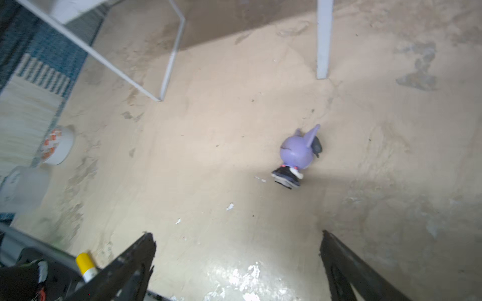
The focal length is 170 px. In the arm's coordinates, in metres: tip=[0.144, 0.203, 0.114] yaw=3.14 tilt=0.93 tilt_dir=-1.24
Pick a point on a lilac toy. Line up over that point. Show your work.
Lilac toy: pixel (297, 151)
Going straight down, the gripper lands at: (275, 234)
Error right in the picture ≈ 0.036 m
Error up in the picture ≈ 0.070 m
Picture right, in the arm's axes = (cos(yaw), sin(yaw)) = (cos(3.14), sin(3.14)) = (-1.000, 0.002)
Picture up, in the arm's axes = (-sin(yaw), cos(yaw)) = (-0.002, -1.000)
Move = error right × picture right + error up × picture up = 0.036 × (-1.000, 0.002) + 0.070 × (-0.002, -1.000) = (-0.036, -0.070) m
New position = tip + move = (0.144, 0.203) + (-0.036, -0.070) = (0.108, 0.133) m
Length of the move = √((-0.036)² + (-0.070)²) = 0.079 m
Lined up before the move (within 0.02 m)? 0.079 ≥ 0.02, so no
